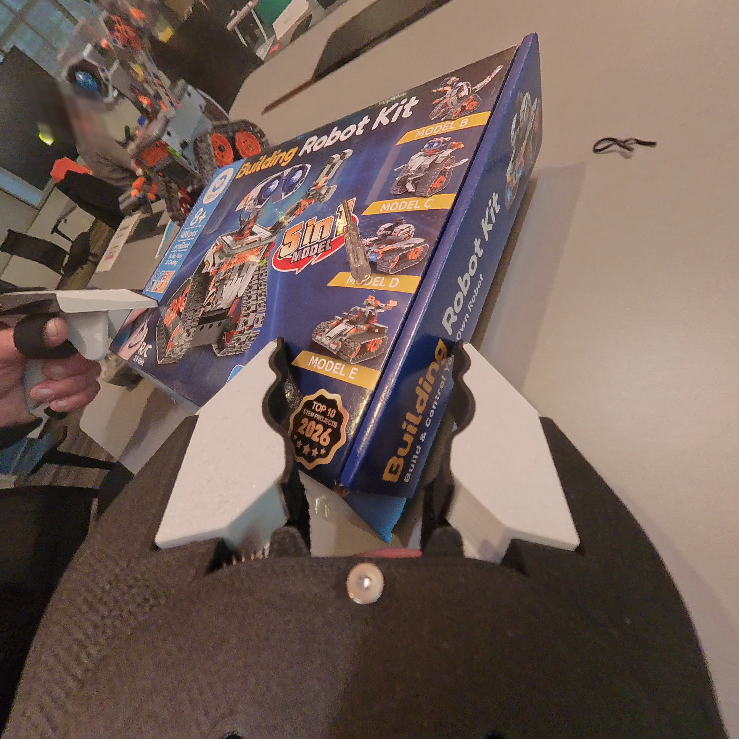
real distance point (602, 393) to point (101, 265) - 1877 millimeters
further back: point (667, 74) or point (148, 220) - Point (148, 220)
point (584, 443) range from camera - 143 millimeters
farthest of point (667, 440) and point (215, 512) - Point (667, 440)
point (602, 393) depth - 146 millimeters
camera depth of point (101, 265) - 1394 millimeters
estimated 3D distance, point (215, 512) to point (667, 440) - 169 millimeters
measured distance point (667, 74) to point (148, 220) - 1537 millimeters
